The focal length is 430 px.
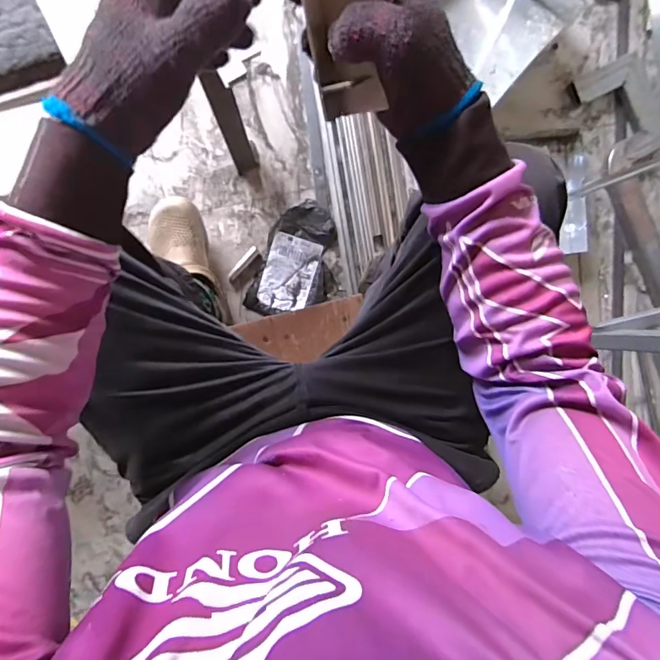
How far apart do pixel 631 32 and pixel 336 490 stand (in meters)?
1.100

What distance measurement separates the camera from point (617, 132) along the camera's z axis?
90.1 centimetres

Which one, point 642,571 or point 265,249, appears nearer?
point 642,571

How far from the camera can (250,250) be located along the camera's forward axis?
850 millimetres

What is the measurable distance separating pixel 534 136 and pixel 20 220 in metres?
0.940

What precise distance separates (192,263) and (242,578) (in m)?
0.603

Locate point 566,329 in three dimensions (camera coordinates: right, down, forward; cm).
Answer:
(17.8, 0.0, 32.7)

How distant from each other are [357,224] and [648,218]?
603 mm

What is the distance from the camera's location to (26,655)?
0.202 m

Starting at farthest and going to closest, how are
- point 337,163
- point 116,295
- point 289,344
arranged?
point 337,163
point 289,344
point 116,295

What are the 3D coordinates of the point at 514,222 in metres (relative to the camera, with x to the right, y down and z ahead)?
(0.135, -0.079, 0.318)

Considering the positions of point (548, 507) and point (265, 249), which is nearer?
point (548, 507)

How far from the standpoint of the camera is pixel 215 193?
853 mm

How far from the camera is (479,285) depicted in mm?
338

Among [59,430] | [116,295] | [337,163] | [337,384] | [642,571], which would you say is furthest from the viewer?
[337,163]

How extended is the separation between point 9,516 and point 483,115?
381 millimetres

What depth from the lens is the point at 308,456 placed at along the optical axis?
1.138 ft

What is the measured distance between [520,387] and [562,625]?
168mm

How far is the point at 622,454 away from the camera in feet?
0.917

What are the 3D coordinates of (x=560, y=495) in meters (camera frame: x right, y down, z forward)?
(0.141, 0.101, 0.267)

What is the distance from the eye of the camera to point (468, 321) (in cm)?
35.7

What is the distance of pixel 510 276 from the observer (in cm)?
32.8
